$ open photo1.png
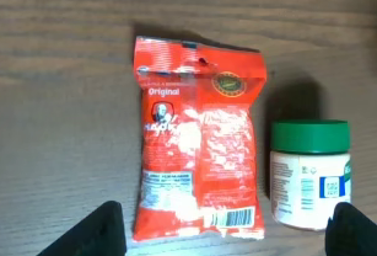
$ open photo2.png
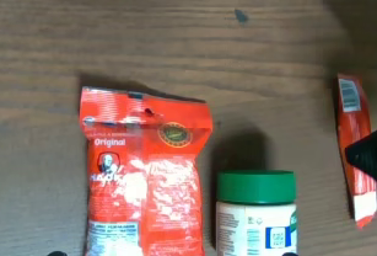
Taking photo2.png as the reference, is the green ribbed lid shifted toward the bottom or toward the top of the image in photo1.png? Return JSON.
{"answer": "toward the top"}

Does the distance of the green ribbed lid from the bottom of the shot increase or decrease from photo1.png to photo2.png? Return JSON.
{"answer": "decrease"}

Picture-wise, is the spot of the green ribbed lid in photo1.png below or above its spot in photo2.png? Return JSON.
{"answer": "above"}

